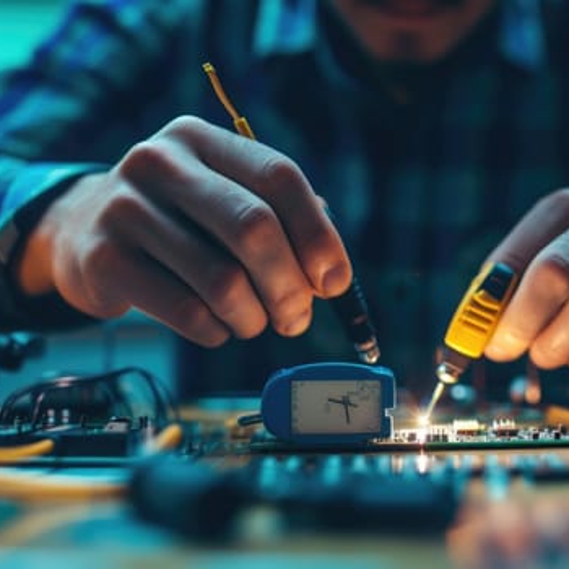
Give the depth of the yellow-handled soldering iron relative to the camera. In inches, please. No need to be exact. Spell it out.
Sixteen inches
